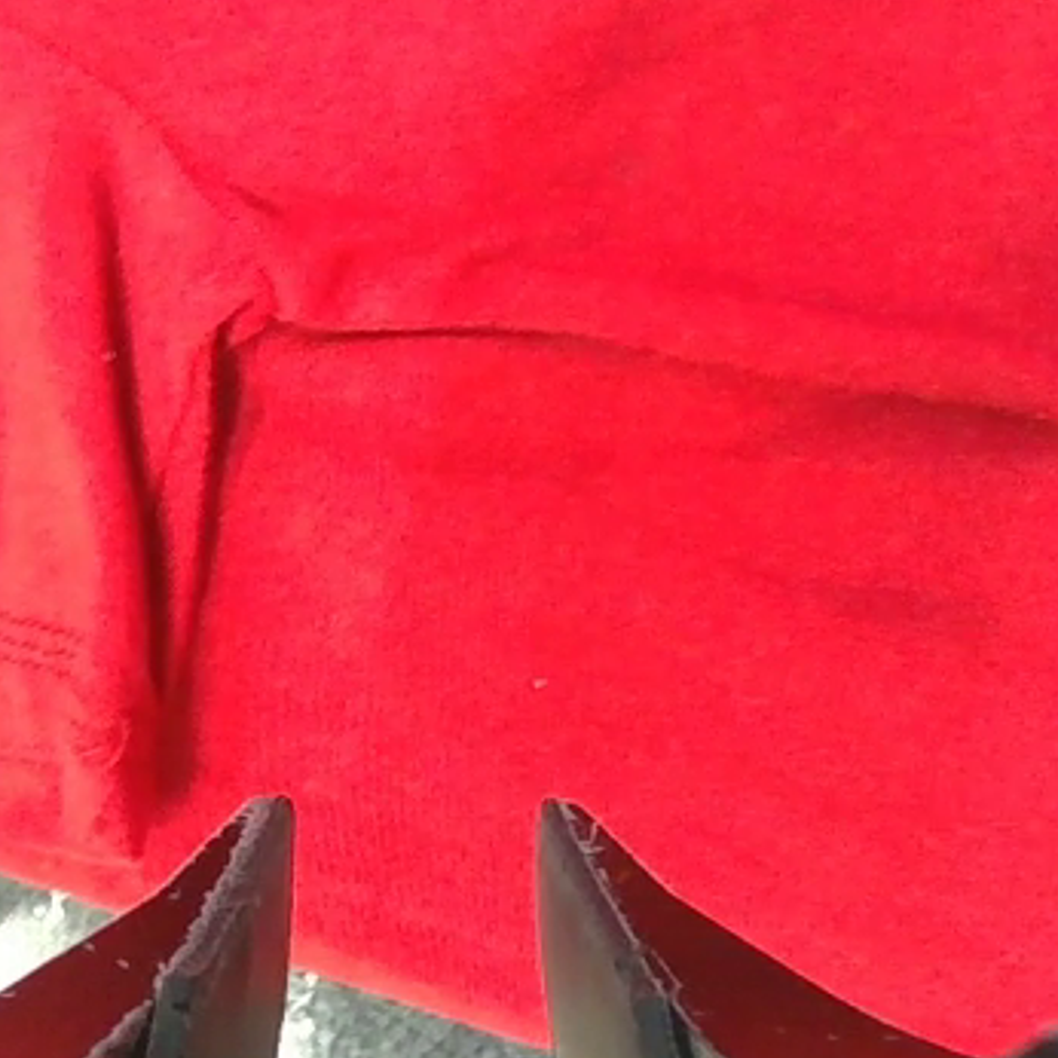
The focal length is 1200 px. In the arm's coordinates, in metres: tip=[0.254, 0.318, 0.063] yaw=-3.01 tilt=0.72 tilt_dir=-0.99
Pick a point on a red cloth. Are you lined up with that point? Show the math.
Red cloth: at (762, 395)
Going straight down, the gripper lands at: (518, 735)
Error right in the picture ≈ 0.035 m
Error up in the picture ≈ 0.053 m
Picture right, in the arm's axes = (cos(yaw), sin(yaw)) = (cos(-3.01), sin(-3.01)) = (-0.991, -0.131)
Picture up, in the arm's axes = (-sin(yaw), cos(yaw)) = (0.131, -0.991)
Move = error right * picture right + error up * picture up = 0.035 * (-0.991, -0.131) + 0.053 * (0.131, -0.991) = (-0.028, -0.057) m
New position = tip + move = (0.254, 0.318) + (-0.028, -0.057) = (0.226, 0.261) m
Distance to move = sqrt((-0.028)^2 + (-0.057)^2) = 0.064 m
Lined up (within 0.02 m)? 0.064 >= 0.02, so no
